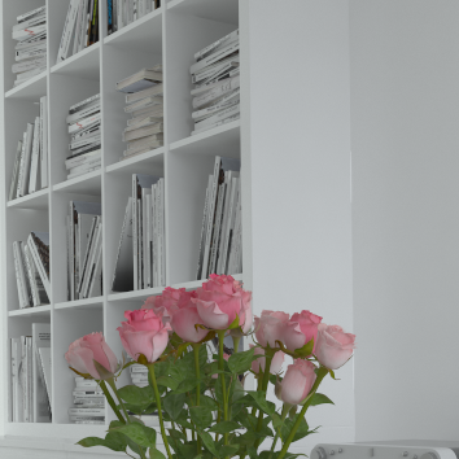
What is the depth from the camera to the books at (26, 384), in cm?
399.0
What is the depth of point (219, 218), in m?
3.01
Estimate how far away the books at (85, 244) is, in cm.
372.6
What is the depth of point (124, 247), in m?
3.30
